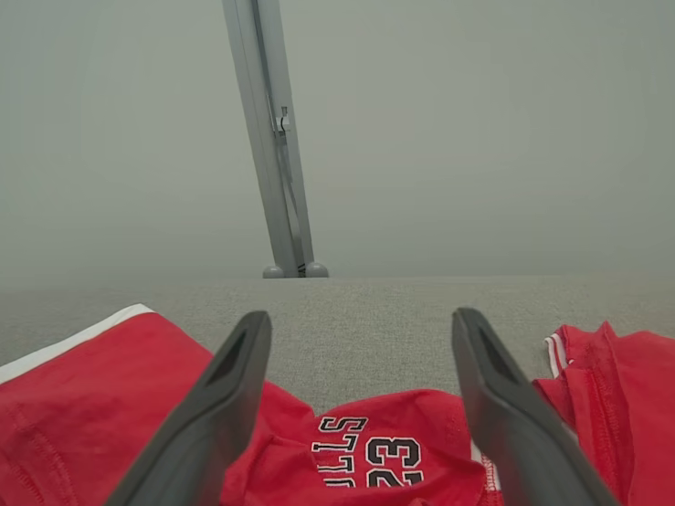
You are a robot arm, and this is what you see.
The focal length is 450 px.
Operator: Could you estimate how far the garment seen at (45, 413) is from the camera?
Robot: Looks like 24.5 cm.
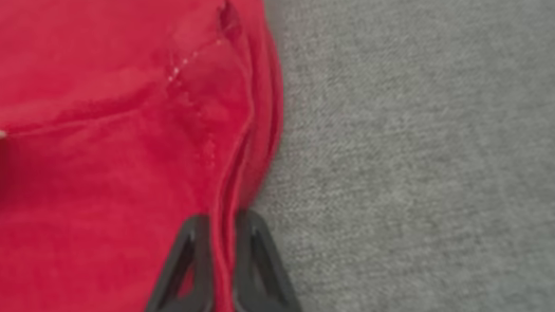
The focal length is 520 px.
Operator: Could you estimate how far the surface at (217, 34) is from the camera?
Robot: Looks like 11.1 cm.
